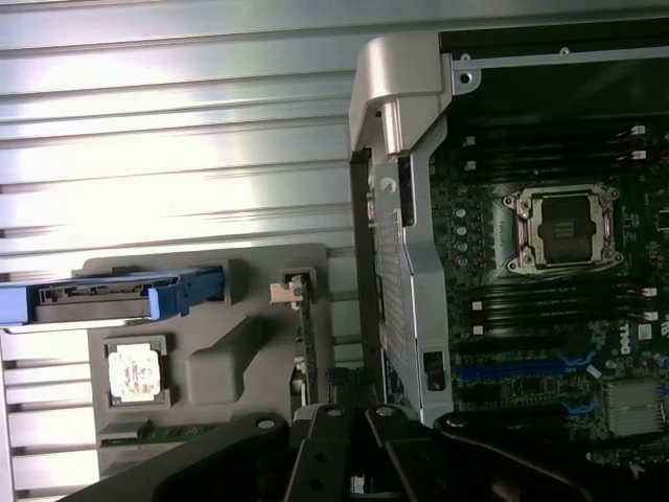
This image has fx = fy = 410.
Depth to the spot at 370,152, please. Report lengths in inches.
Roughly 12.6 in from the viewpoint.
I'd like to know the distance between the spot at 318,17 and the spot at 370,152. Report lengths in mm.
Roughly 148 mm.
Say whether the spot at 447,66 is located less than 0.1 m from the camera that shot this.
no
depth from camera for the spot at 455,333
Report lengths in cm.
35.6 cm.
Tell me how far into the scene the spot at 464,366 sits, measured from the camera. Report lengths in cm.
Depth: 35.6 cm.
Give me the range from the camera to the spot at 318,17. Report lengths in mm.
Estimated at 368 mm.
